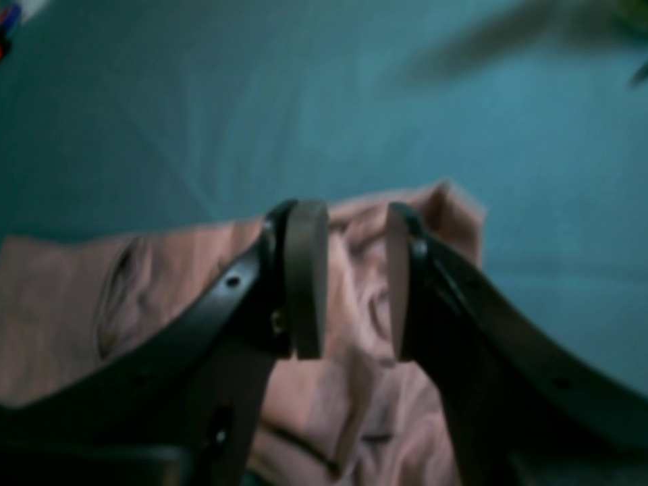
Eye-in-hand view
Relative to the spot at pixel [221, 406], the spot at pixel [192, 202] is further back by twenty-eight centimetres.
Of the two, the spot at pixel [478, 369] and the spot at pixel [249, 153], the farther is the spot at pixel [249, 153].
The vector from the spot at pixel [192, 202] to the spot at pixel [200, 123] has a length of eight centimetres.
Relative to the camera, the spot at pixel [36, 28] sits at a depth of fifty-five centimetres.
